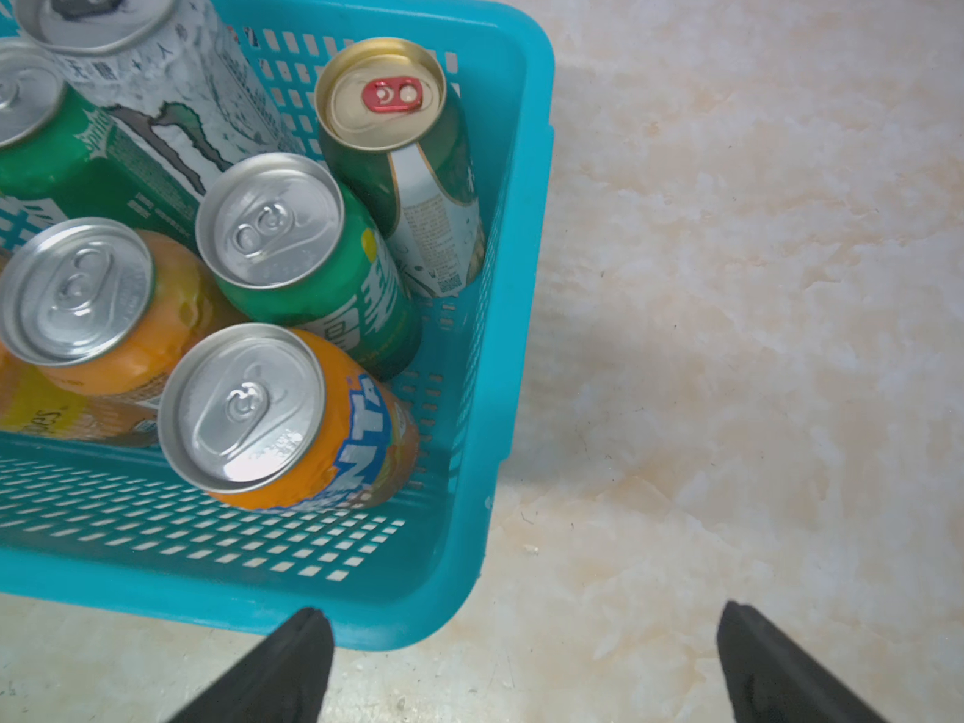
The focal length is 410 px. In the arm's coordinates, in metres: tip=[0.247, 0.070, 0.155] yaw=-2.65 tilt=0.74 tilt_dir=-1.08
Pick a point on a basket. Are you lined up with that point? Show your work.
Basket: at (77, 523)
Where the gripper would land if lowered vertically: (528, 546)
Error right in the picture: about -0.182 m
Error up in the picture: about 0.014 m
Picture right, in the arm's axes = (cos(yaw), sin(yaw)) = (cos(-2.65), sin(-2.65)) = (-0.882, -0.472)
Picture up, in the arm's axes = (-sin(yaw), cos(yaw)) = (0.472, -0.882)
Move = error right * picture right + error up * picture up = -0.182 * (-0.882, -0.472) + 0.014 * (0.472, -0.882) = (0.167, 0.074) m
Target = tip + move = (0.247, 0.070) + (0.167, 0.074) = (0.414, 0.144) m
Length of the move = sqrt(0.167^2 + 0.074^2) = 0.183 m
Lined up (within 0.02 m)? 0.183 >= 0.02, so no
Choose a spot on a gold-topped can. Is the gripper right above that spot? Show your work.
Gold-topped can: at (394, 141)
Where the gripper would land if lowered vertically: (528, 546)
Error right in the picture: about -0.054 m
Error up in the picture: about 0.149 m
Picture right, in the arm's axes = (cos(yaw), sin(yaw)) = (cos(-2.65), sin(-2.65)) = (-0.882, -0.472)
Picture up, in the arm's axes = (-sin(yaw), cos(yaw)) = (0.472, -0.882)
Move = error right * picture right + error up * picture up = -0.054 * (-0.882, -0.472) + 0.149 * (0.472, -0.882) = (0.118, -0.106) m
Target = tip + move = (0.247, 0.070) + (0.118, -0.106) = (0.365, -0.036) m
Length of the move = sqrt(0.118^2 + (-0.106)^2) = 0.159 m
Lined up (within 0.02 m)? 0.159 >= 0.02, so no
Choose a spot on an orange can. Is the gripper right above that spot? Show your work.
Orange can: at (284, 431)
Where the gripper would land if lowered vertically: (528, 546)
Error right in the picture: about -0.080 m
Error up in the picture: about 0.043 m
Picture right, in the arm's axes = (cos(yaw), sin(yaw)) = (cos(-2.65), sin(-2.65)) = (-0.882, -0.472)
Picture up, in the arm's axes = (-sin(yaw), cos(yaw)) = (0.472, -0.882)
Move = error right * picture right + error up * picture up = -0.080 * (-0.882, -0.472) + 0.043 * (0.472, -0.882) = (0.091, 0.000) m
Target = tip + move = (0.247, 0.070) + (0.091, 0.000) = (0.338, 0.070) m
Length of the move = sqrt(0.091^2 + 0.000^2) = 0.091 m
Lined up (within 0.02 m)? 0.091 >= 0.02, so no
